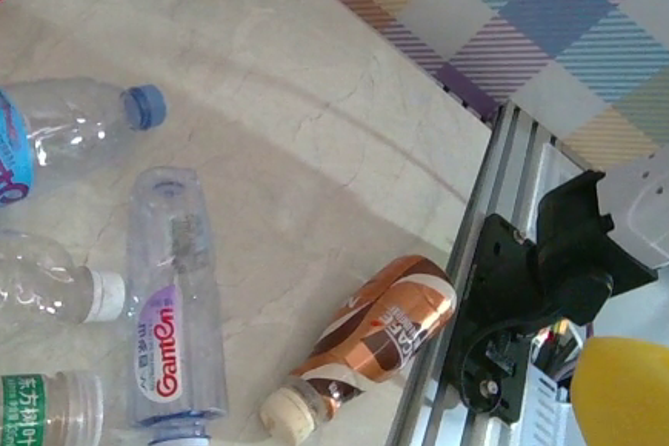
Project the centers of the brown-labelled bottle at 382,326 and the small blue bottle at 179,371 onto the image's horizontal axis. Which end of the resulting interval, left or right, comes from the small blue bottle at 179,371? Left.
To shift the view from the small blue bottle at 179,371 toward the brown-labelled bottle at 382,326, should the camera pan left or right? Right.
